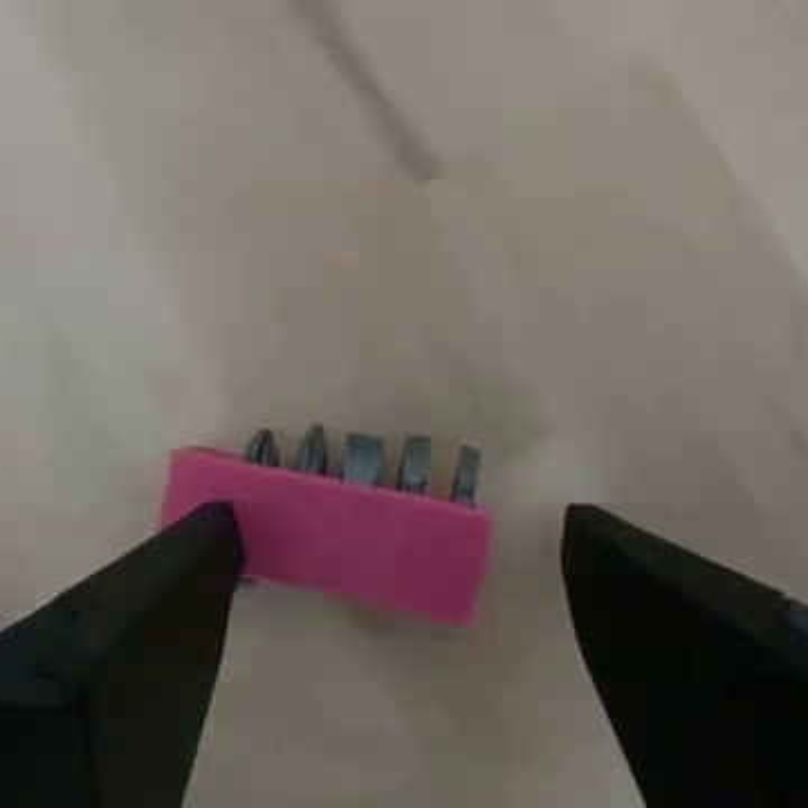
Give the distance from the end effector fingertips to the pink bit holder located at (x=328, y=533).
11 mm.
